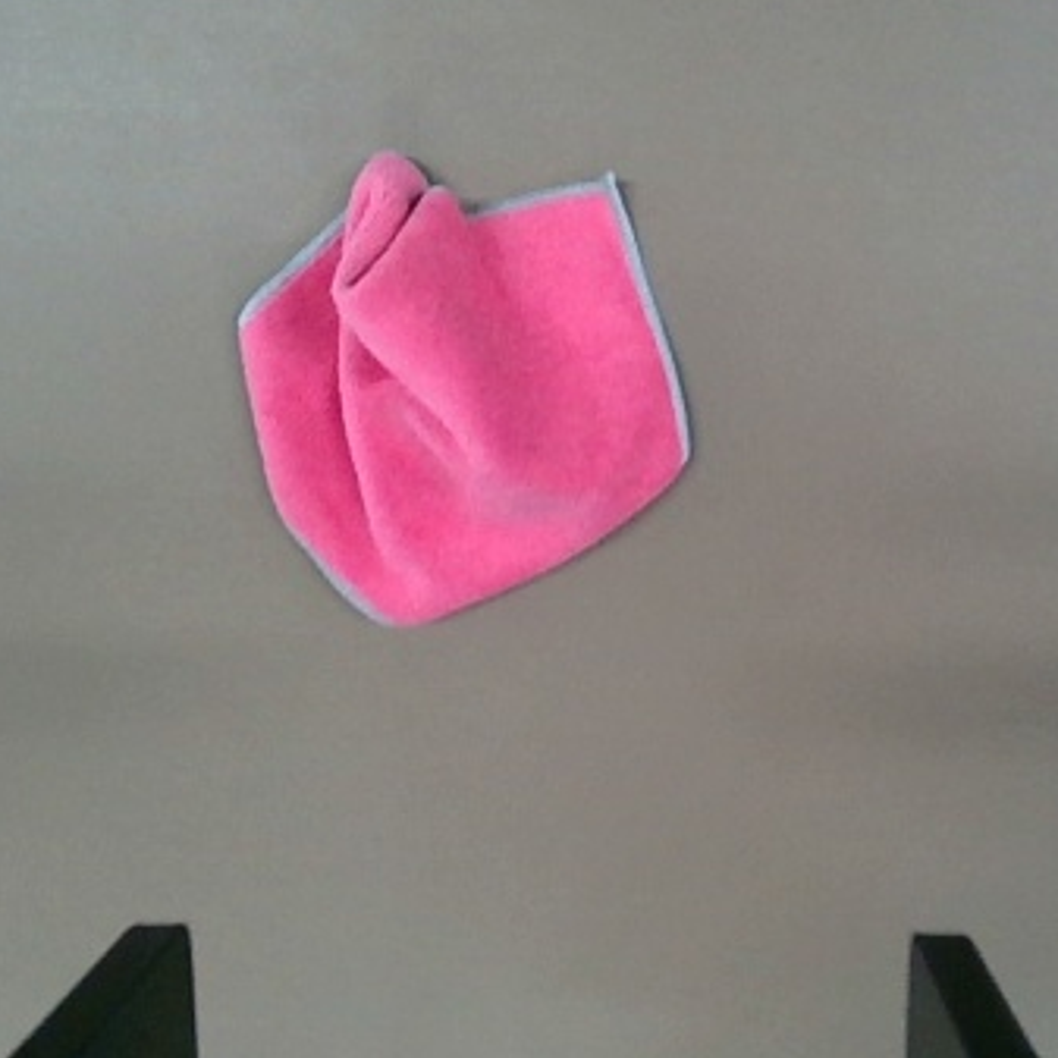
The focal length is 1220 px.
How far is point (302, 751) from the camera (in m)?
0.562
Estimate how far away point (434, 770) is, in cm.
56.4
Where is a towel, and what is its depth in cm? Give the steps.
Location: (463, 387)
Edges: (387, 152), (519, 581)
Size in pixels = √((519 - 387)² + (581 - 152)²) = 449 px
True size ≈ 18.7 cm
Depth = focal length · true size / size in pixels = 1220 · 18.7 / 449 = 50.8 cm
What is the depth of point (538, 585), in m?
0.543
